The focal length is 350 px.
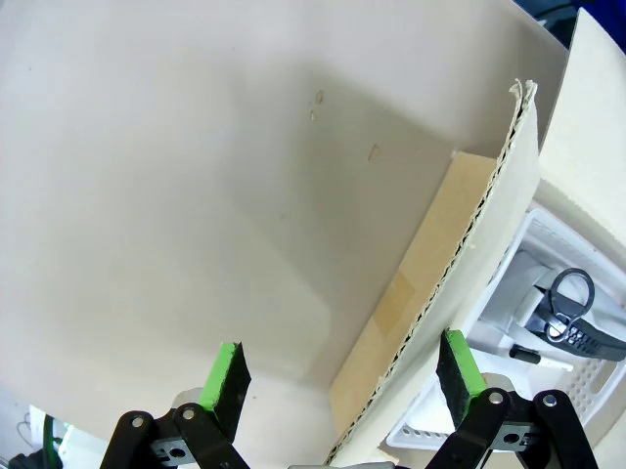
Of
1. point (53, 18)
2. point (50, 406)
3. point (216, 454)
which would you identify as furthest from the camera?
point (50, 406)

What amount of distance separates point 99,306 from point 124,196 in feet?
0.309

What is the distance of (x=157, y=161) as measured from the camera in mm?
239

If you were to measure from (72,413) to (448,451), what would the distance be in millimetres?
353

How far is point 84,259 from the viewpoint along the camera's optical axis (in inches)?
9.50

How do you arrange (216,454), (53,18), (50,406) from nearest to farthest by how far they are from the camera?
(216,454) → (53,18) → (50,406)

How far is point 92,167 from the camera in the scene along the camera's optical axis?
8.89 inches

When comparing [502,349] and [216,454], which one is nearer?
[216,454]

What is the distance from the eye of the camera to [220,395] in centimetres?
11.0

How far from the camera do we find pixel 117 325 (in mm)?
262

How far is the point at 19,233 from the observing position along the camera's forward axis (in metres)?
0.219

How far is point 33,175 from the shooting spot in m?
0.213

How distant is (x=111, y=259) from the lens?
9.76 inches

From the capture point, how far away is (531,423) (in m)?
0.081

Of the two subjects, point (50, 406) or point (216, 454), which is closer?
point (216, 454)

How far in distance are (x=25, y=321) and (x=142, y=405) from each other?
13.4 centimetres

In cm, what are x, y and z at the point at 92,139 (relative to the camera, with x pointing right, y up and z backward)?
(-15.6, 7.5, -22.0)

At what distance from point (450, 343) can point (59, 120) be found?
28.4 cm

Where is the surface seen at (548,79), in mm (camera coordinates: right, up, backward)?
(206, 138, -228)

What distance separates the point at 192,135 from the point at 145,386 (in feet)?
0.732

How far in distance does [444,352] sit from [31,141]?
0.300 m

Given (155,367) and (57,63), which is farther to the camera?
(155,367)

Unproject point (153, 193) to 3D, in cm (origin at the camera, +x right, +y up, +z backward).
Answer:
(-11.2, 3.6, -24.4)
